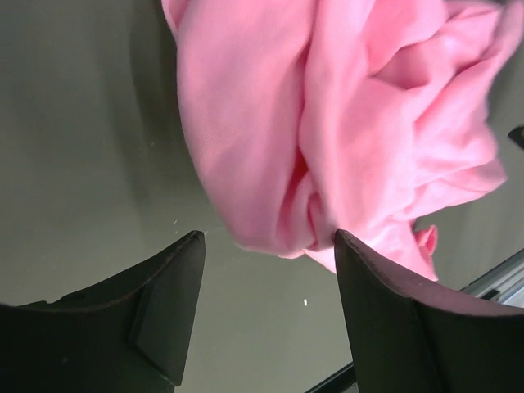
Depth to the pink cloth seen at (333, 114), please. (Unit: millimeters)
160 mm.
Sideways, where's the pink cloth compared to the fingertips? (Unit: millimeters)
Right by 32 mm.
